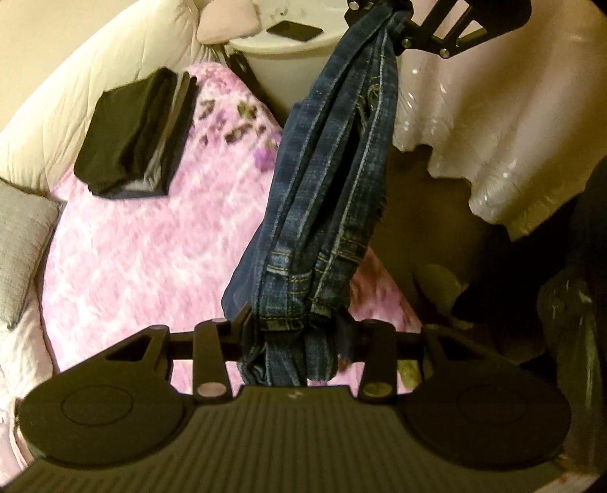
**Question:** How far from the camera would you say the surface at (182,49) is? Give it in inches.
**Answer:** about 24.8 inches

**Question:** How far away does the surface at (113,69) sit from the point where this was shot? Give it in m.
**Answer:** about 0.563 metres

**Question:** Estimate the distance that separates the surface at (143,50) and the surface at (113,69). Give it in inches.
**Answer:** about 4.3 inches

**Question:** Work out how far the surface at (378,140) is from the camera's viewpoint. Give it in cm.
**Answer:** about 10.7 centimetres

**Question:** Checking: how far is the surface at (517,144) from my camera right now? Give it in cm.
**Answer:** about 51.6 centimetres

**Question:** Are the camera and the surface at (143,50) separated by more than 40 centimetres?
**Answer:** yes

